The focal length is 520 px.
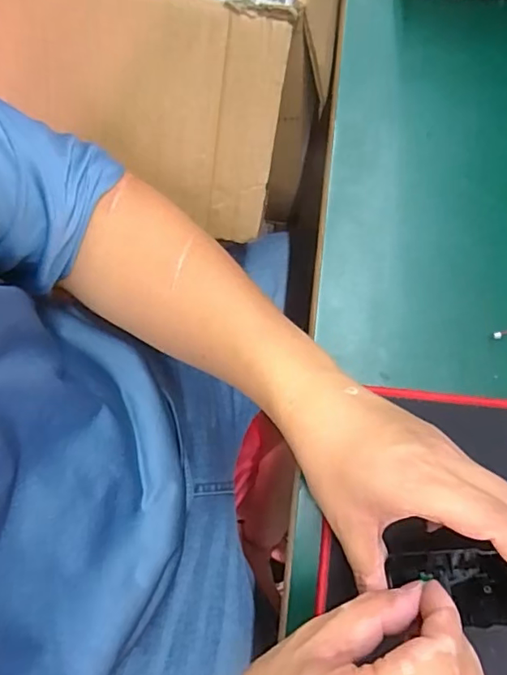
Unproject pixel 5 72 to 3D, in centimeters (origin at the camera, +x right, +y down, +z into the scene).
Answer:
(-18.9, -21.0, 42.0)

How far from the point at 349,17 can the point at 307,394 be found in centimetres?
33.1

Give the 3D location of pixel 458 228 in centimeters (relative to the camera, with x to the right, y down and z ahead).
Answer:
(16.3, -8.8, 38.2)

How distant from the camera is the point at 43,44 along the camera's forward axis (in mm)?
399

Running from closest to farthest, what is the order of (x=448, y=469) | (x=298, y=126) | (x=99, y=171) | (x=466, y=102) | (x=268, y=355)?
1. (x=448, y=469)
2. (x=268, y=355)
3. (x=99, y=171)
4. (x=466, y=102)
5. (x=298, y=126)

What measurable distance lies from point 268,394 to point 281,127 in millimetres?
296

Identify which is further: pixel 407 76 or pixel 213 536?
pixel 213 536

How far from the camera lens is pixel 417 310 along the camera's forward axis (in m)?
0.37

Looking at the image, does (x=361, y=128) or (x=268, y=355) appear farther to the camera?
(x=361, y=128)

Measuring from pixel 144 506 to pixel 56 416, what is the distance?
0.11 m

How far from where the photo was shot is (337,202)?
0.39 meters

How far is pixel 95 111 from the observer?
42.1 centimetres

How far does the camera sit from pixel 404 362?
14.37 inches

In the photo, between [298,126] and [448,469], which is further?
[298,126]

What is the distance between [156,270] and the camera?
1.176ft

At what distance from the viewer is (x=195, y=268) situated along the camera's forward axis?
0.35 m

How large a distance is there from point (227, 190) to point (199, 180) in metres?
0.03

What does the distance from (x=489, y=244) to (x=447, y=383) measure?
0.12 metres

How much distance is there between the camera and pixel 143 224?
1.174ft

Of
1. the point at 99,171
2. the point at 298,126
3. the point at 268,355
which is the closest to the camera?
the point at 268,355

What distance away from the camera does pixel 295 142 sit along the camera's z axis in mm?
519

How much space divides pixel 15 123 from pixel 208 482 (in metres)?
0.35

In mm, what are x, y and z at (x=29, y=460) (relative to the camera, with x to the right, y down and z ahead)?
(-130, 71, 339)
